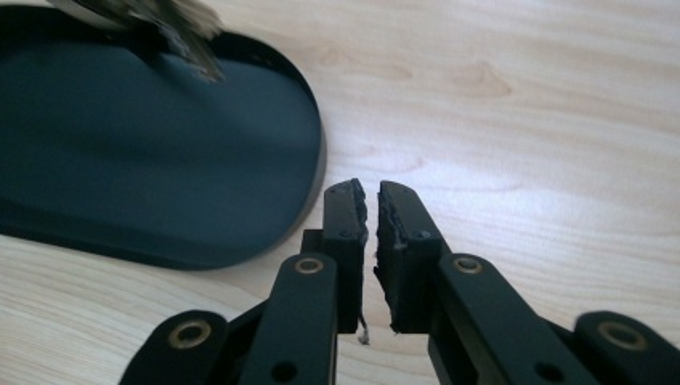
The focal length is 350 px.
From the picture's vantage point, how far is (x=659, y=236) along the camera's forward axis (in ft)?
0.695

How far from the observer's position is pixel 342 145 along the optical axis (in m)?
0.236

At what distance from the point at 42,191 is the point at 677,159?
1.404 feet

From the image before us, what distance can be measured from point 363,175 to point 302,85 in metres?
0.073

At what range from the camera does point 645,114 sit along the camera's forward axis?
222 mm

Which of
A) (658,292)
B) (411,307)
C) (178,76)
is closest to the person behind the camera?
(411,307)

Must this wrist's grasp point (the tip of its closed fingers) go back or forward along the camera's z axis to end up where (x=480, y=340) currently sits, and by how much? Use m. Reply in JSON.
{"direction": "back", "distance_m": 0.059}

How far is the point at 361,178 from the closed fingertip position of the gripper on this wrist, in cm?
12.1

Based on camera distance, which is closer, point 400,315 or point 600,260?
point 400,315

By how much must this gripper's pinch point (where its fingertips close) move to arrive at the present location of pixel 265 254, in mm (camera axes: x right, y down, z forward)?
(-57, 34, 113)

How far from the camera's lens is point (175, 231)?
0.778ft

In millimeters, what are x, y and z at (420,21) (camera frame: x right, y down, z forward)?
(57, -120, 244)

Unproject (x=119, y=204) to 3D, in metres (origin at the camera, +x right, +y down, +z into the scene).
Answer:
(-0.154, 0.009, 0.243)

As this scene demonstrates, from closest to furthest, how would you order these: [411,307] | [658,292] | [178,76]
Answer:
[411,307] → [658,292] → [178,76]

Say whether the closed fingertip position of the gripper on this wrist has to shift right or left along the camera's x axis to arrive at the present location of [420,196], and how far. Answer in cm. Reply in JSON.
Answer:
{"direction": "right", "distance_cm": 4.4}

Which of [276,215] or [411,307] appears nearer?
[411,307]

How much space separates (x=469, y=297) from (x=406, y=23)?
22.9cm

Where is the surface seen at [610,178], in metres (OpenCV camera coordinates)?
(0.171, -0.008, 0.219)

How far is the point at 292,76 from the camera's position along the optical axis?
0.239m

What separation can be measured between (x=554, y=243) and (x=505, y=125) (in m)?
0.080

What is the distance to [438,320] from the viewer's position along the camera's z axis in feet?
0.246

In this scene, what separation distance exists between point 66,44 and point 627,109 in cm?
39.8

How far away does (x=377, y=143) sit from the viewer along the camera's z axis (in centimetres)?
23.4

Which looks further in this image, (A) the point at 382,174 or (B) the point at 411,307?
(A) the point at 382,174

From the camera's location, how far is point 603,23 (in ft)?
0.763

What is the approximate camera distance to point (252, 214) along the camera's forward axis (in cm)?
23.4

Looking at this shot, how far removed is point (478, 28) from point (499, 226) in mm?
137
